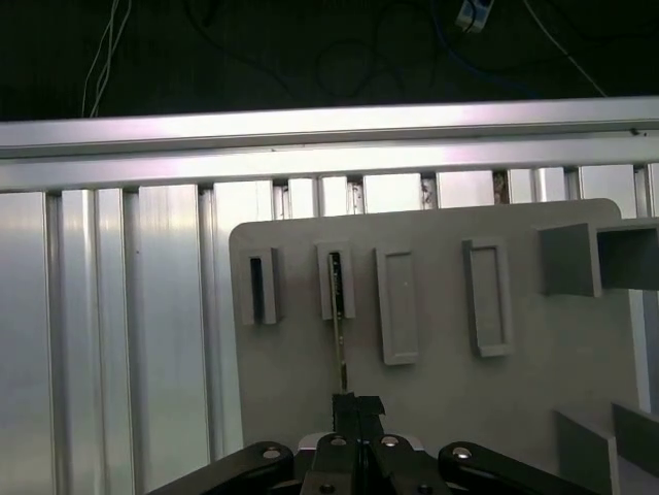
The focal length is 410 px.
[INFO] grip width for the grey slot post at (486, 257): 20 mm
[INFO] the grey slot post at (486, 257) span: 57 mm
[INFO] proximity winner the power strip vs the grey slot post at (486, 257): the grey slot post
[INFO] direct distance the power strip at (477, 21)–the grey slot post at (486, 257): 1108 mm
